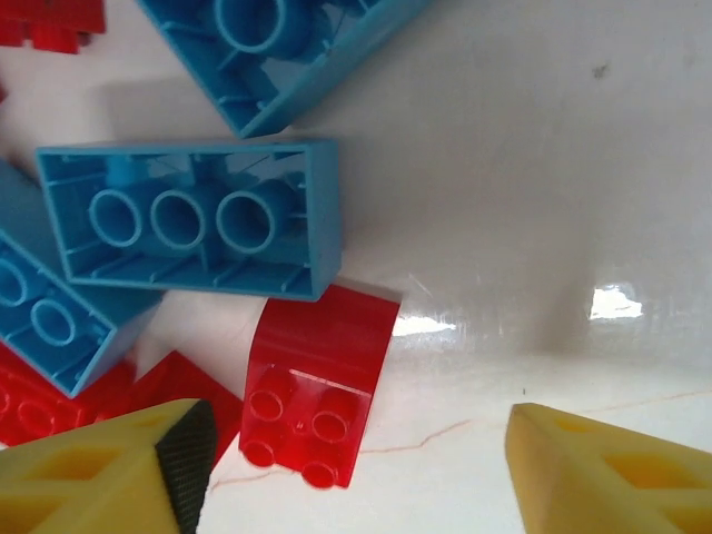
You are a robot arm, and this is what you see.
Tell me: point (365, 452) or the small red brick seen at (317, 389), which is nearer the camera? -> The small red brick seen at (317, 389) sits closer.
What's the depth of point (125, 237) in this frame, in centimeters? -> Estimated at 10.1 cm.
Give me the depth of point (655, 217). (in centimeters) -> 9.2 cm from the camera.
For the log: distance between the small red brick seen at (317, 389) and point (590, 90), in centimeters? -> approx 8.7 cm
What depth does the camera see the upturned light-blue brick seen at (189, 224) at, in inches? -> I'd estimate 3.9 in.
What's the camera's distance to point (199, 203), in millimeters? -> Depth: 92 mm.
